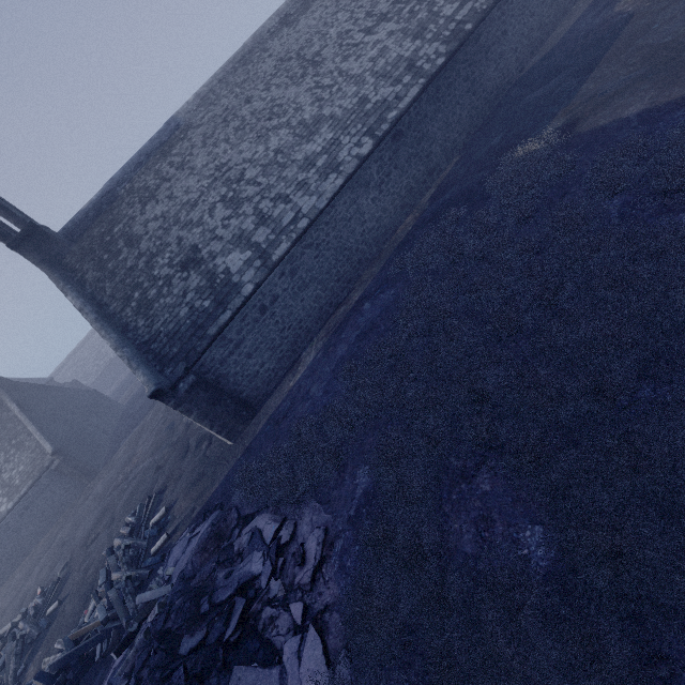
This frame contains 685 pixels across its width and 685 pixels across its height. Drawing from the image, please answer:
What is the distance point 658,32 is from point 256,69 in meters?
14.4

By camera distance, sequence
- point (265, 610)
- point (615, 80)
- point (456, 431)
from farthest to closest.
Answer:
point (615, 80), point (265, 610), point (456, 431)

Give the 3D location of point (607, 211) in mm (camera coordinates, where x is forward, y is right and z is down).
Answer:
(6547, 5064, -2506)

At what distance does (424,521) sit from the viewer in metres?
5.09

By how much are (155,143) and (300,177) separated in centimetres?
737

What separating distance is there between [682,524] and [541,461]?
56.7 inches

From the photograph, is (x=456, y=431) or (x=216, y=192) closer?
(x=456, y=431)

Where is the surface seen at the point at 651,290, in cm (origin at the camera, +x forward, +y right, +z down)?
(477, 430, -72)

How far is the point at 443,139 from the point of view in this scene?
551 inches

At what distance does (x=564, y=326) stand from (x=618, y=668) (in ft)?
13.6

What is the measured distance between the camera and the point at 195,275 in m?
12.2

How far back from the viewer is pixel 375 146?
12.6 meters

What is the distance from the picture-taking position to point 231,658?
5852 mm

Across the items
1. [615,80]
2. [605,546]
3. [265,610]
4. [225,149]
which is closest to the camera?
[605,546]

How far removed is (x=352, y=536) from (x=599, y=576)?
3.83m

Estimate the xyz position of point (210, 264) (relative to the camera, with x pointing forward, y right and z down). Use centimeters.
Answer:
(1222, -472, -277)

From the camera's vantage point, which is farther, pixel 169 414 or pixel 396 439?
pixel 169 414

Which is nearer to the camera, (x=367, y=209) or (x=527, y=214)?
(x=527, y=214)

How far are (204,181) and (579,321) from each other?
1365 centimetres

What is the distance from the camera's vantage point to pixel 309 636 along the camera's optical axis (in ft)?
17.3

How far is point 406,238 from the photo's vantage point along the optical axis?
1271 cm

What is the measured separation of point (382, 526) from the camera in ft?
18.2

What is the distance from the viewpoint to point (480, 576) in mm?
4449
